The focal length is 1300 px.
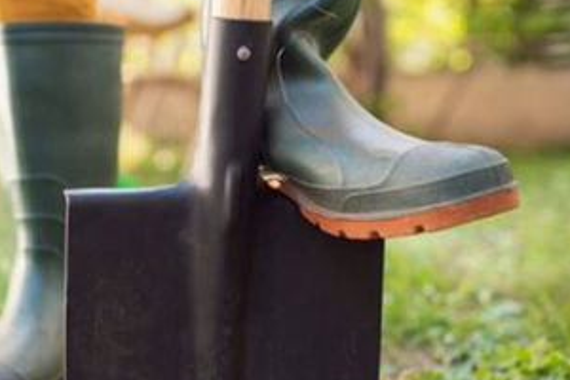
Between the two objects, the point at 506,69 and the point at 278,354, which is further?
the point at 506,69

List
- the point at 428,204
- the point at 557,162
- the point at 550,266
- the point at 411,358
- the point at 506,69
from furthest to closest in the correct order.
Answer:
the point at 506,69 → the point at 557,162 → the point at 550,266 → the point at 411,358 → the point at 428,204

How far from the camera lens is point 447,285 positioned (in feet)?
7.75

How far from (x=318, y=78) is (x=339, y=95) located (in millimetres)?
24

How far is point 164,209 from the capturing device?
1.09 metres

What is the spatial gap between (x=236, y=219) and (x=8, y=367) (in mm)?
331

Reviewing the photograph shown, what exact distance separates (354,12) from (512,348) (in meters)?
0.63

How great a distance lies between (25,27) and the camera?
134cm

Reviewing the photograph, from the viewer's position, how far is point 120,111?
1449 millimetres

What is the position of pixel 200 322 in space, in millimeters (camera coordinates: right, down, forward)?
(-72, 111, 1100)

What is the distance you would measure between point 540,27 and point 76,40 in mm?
6351

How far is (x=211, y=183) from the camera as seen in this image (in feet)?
3.57

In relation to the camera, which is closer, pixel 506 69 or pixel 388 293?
pixel 388 293

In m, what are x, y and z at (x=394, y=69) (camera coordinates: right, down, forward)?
(0.62, -0.69, 7.44)

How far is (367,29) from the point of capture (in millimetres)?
6760

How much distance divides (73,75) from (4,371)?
1.04ft

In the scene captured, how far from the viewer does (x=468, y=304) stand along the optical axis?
2192 millimetres

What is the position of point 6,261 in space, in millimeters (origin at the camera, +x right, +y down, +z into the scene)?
(-472, 121, 2192)

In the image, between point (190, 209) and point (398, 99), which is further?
point (398, 99)

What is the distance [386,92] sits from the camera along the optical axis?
6.95 m

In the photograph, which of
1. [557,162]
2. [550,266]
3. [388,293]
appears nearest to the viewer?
[388,293]

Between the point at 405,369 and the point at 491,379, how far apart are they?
0.69 feet

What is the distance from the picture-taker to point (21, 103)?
1354mm
